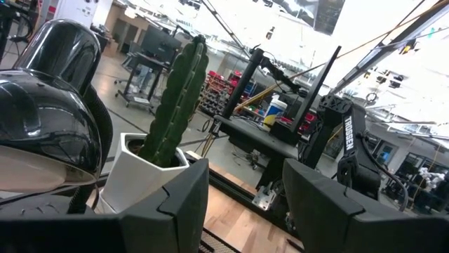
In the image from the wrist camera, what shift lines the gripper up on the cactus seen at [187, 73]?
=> Slide 7.7 cm to the left and 1.3 cm up.
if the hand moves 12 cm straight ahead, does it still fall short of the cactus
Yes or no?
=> yes
